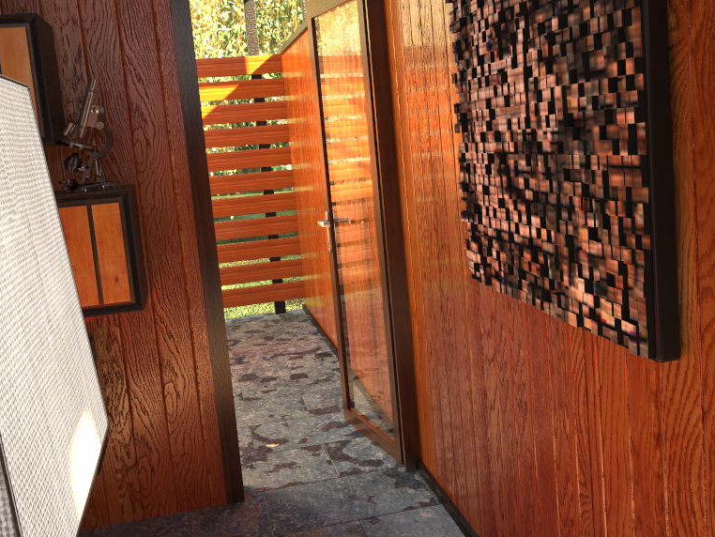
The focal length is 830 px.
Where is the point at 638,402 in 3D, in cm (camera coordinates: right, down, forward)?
(51, 24, 151)

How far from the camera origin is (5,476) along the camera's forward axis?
1.25ft

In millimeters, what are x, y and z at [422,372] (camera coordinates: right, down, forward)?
(241, 381, 3069)

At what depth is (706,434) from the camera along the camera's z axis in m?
1.30

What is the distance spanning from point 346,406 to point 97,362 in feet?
4.20

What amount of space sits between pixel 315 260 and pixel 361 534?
295 centimetres

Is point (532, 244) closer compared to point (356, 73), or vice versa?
point (532, 244)

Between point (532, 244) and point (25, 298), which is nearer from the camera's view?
point (25, 298)

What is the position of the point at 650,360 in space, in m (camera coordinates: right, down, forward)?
(0.52, 0.16, 1.44)

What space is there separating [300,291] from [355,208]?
9.89 ft

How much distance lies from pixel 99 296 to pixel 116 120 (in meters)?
0.63

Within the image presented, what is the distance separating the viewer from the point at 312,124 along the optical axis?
197 inches

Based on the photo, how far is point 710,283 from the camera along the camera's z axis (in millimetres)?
1239

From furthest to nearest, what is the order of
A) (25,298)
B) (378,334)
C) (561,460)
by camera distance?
(378,334) → (561,460) → (25,298)

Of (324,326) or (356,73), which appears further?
(324,326)

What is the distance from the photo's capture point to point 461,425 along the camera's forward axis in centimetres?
266

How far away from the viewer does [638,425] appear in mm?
1516

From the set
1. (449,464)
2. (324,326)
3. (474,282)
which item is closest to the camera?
(474,282)

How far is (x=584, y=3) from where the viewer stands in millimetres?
1368

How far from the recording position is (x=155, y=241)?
296 centimetres

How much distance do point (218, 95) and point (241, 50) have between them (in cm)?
435

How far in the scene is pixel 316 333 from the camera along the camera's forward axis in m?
5.68

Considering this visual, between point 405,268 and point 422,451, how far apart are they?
0.71 m
